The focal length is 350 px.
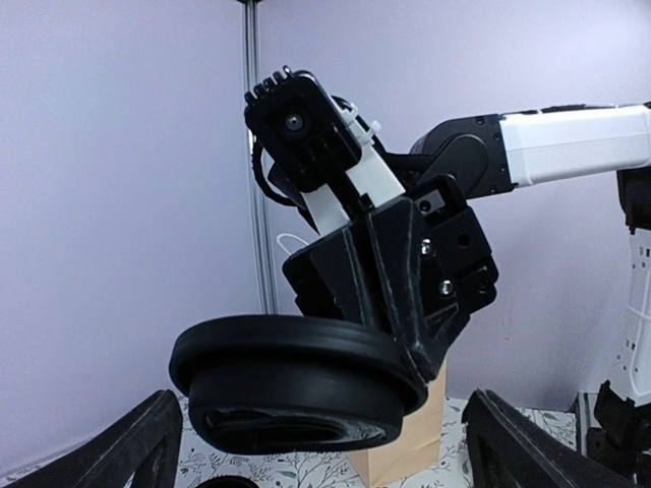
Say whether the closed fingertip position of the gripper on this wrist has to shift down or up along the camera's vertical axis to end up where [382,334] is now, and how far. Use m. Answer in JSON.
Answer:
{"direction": "up", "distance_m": 0.027}

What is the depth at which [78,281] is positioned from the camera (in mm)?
497

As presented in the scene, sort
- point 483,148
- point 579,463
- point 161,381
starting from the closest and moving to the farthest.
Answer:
point 579,463 < point 483,148 < point 161,381

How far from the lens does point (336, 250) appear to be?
0.475ft

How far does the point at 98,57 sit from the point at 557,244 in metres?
0.897

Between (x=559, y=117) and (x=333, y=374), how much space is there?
256 millimetres

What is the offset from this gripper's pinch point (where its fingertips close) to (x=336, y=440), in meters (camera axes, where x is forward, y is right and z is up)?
(0.014, 0.004, -0.019)

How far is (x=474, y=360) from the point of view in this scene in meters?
0.609

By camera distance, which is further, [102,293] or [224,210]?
[224,210]

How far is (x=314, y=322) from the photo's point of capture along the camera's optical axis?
0.083 metres

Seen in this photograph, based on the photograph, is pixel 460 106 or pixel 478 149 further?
pixel 460 106

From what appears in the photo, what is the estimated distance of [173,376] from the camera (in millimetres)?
101

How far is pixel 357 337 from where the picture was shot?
3.26 inches

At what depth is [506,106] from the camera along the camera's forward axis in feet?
1.690

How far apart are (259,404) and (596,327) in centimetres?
65.1

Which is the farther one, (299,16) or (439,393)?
(299,16)

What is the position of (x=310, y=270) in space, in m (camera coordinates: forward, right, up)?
(0.165, -0.006, -0.015)

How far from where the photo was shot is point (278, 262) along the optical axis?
863mm

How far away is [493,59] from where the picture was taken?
1.667ft

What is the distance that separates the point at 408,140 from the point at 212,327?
23.89 inches

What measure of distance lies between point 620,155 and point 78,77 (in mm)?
772

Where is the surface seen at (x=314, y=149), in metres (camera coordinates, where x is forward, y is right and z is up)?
(0.149, -0.003, 0.039)

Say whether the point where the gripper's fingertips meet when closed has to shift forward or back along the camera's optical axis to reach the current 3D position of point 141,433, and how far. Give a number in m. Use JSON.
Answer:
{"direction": "back", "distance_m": 0.024}

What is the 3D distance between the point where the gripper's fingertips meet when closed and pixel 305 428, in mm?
16

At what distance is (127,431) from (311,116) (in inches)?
5.12

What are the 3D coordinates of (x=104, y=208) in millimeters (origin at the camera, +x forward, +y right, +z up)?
(538, -393, 54)

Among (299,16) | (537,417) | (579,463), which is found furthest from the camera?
(299,16)
